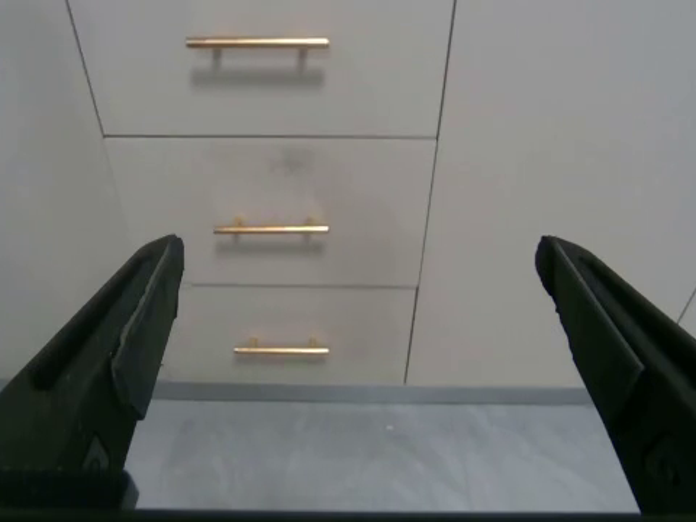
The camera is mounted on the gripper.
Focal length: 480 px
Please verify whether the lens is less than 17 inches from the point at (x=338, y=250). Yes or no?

No

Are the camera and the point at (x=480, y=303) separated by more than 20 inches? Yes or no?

Yes

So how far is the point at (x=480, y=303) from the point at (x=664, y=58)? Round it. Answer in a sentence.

Between the point at (x=480, y=303) and the point at (x=664, y=58), the distance is 14 inches.

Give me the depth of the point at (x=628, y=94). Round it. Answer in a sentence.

The point at (x=628, y=94) has a depth from the camera of 21 inches.

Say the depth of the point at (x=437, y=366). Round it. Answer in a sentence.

The point at (x=437, y=366) has a depth from the camera of 32 inches.

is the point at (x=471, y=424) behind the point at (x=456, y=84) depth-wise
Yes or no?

Yes

